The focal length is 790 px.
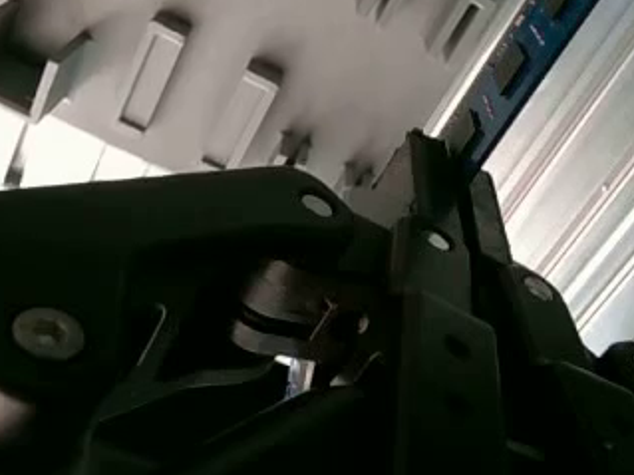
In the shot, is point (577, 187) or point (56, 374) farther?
point (577, 187)

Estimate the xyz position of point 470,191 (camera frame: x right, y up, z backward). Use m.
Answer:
(0.029, 0.009, -0.150)

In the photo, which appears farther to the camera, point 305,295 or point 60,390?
point 305,295

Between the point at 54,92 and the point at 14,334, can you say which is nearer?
the point at 14,334

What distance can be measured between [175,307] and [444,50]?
27.9 centimetres

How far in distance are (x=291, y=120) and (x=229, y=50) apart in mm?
44

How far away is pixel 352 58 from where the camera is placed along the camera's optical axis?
37.4 cm

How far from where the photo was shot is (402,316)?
9.8 cm

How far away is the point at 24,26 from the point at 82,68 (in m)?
0.031

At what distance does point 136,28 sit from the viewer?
0.374 m

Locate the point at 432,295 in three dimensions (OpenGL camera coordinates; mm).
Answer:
(16, -8, -105)

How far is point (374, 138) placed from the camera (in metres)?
0.394

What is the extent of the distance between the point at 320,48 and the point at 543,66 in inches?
9.28

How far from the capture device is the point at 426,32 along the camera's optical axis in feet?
1.196

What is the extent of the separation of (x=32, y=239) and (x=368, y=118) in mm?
311

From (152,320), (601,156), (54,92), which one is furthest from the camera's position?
(601,156)

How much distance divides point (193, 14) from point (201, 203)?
282 millimetres

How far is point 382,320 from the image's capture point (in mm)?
106

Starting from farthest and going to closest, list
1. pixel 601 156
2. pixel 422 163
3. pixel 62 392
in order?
pixel 601 156
pixel 422 163
pixel 62 392

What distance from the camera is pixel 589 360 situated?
0.117 metres

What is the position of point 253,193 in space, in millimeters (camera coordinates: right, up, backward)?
(-9, 6, -114)

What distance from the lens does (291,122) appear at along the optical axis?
0.392 meters

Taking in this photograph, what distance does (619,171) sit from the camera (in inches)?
15.73
